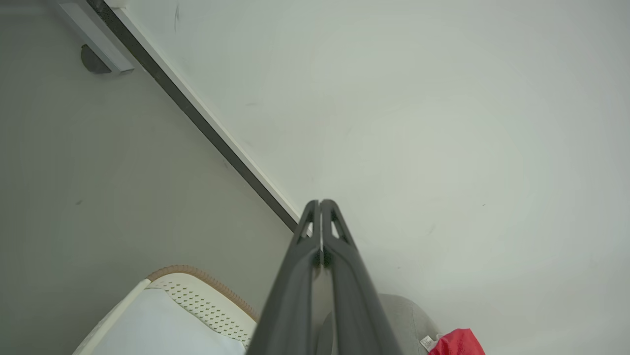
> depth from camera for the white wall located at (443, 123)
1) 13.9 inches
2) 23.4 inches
2) 23.4 inches
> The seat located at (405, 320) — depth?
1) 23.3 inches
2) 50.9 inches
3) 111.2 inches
1) 23.3 inches
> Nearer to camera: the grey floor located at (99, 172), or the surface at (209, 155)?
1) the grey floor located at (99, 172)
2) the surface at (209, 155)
1) the grey floor located at (99, 172)
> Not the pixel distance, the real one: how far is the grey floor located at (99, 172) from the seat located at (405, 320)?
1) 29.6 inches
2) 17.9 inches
1) 29.6 inches
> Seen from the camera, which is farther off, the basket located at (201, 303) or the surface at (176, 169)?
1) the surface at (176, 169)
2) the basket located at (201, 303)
1) the surface at (176, 169)
